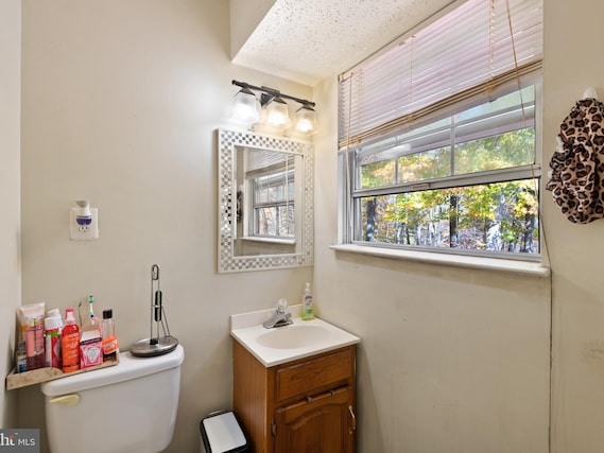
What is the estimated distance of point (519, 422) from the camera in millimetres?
926

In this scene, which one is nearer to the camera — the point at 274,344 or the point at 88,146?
the point at 88,146

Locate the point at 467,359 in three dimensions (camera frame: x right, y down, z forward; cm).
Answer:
(60, 48, 106)

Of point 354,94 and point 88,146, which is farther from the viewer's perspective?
point 354,94

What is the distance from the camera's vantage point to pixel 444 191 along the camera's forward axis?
4.17 ft

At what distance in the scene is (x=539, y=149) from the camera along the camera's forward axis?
0.93 m

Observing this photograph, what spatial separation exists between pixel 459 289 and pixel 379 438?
87 cm

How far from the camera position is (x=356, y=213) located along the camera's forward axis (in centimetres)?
172

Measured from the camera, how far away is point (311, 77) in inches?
70.9

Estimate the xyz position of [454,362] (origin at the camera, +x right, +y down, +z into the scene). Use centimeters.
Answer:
(57, 51, 110)

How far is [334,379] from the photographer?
4.70 ft

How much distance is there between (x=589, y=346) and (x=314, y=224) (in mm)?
1337

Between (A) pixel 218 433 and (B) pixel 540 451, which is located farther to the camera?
(A) pixel 218 433

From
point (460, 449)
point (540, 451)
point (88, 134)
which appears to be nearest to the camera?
point (540, 451)

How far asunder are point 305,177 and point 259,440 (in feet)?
4.53

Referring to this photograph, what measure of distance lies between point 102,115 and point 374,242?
1421mm

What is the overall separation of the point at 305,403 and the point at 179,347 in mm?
629

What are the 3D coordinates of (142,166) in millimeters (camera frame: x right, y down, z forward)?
(-744, -283, 1391)

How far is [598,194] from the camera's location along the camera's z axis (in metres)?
0.73

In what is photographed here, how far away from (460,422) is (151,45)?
2.08m

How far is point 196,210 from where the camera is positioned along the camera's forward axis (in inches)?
59.8

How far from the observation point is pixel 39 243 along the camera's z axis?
1.20 m

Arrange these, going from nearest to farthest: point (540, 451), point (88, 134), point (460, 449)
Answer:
point (540, 451), point (460, 449), point (88, 134)
